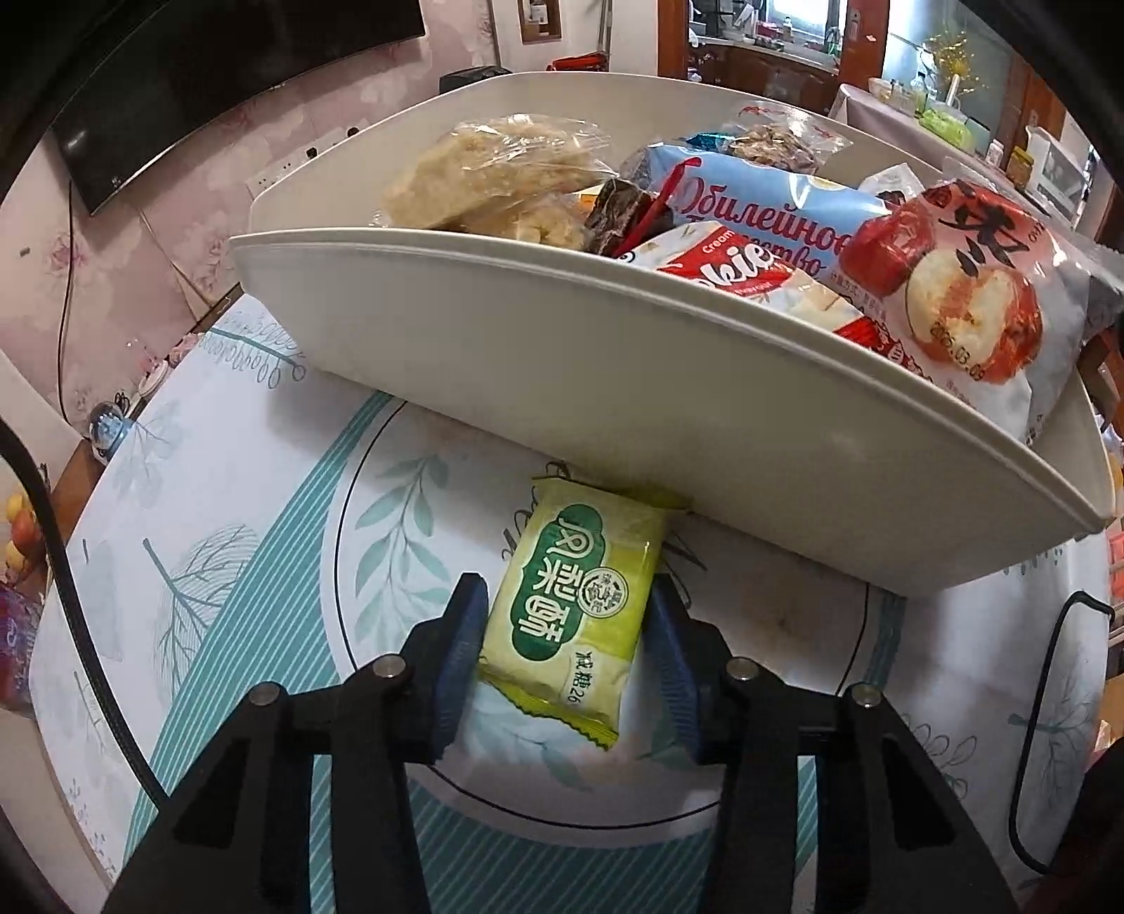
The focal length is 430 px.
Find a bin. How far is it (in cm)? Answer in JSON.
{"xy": [633, 393], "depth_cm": 9.3}
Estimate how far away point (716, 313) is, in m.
0.063
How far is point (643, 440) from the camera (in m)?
0.108
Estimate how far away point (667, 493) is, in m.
0.125
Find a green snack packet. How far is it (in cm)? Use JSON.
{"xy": [575, 612], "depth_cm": 10.9}
